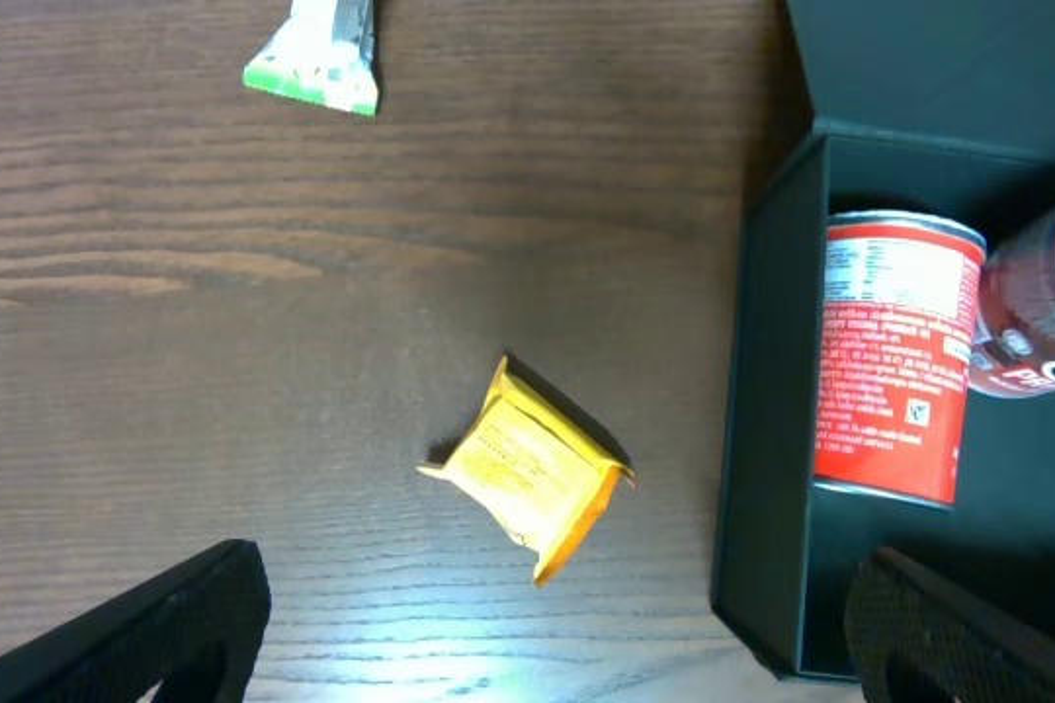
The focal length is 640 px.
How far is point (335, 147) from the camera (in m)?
0.30
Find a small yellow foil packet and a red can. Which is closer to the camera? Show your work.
Small yellow foil packet: at (524, 465), depth ≈ 25.3 cm
Red can: at (903, 254), depth ≈ 22.5 cm
Depths: 22.5 < 25.3
Closer to the camera: red can
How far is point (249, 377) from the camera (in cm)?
28.2
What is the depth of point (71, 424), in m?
0.28
